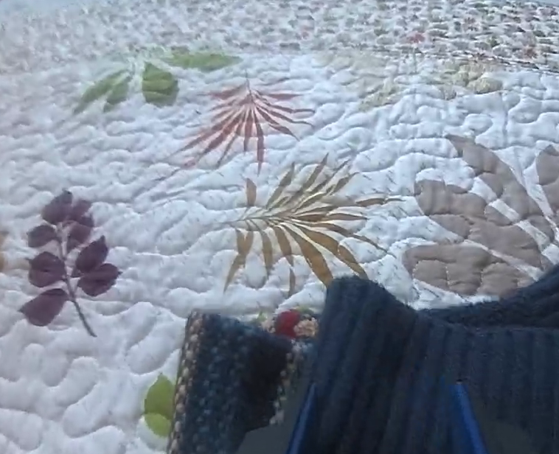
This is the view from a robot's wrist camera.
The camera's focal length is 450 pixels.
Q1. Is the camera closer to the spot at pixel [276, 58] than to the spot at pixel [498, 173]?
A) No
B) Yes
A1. A

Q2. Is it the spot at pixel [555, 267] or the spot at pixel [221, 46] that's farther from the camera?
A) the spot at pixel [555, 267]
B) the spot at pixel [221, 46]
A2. B

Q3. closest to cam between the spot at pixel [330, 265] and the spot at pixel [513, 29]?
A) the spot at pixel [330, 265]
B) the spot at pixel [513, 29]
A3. A

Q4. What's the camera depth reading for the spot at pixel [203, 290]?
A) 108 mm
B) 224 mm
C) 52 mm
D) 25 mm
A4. B

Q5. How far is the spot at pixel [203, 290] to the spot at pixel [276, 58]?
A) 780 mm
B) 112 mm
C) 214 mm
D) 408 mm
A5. C

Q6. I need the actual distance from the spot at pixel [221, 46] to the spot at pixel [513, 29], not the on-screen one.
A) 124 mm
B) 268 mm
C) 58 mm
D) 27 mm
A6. B

